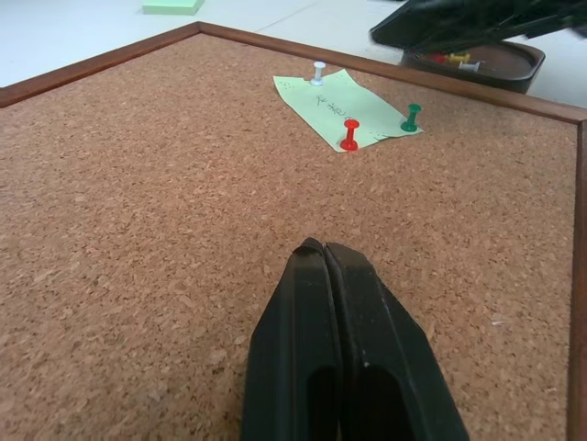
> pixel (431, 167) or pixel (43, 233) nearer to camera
pixel (43, 233)
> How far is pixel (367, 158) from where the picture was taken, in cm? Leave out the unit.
16.0
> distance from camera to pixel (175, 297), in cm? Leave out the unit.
10.5
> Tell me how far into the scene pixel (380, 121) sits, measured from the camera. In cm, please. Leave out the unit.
18.4
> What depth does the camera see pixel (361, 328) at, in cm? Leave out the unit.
6.4
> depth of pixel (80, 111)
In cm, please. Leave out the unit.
18.4
